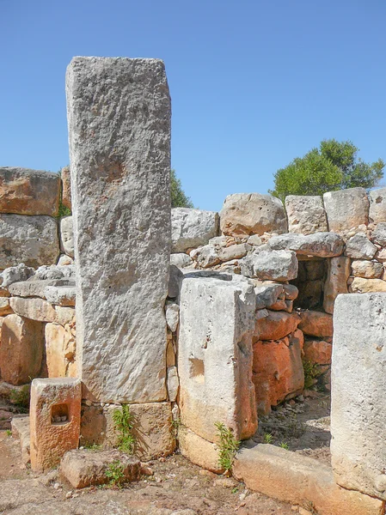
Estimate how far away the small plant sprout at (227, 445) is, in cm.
409.4
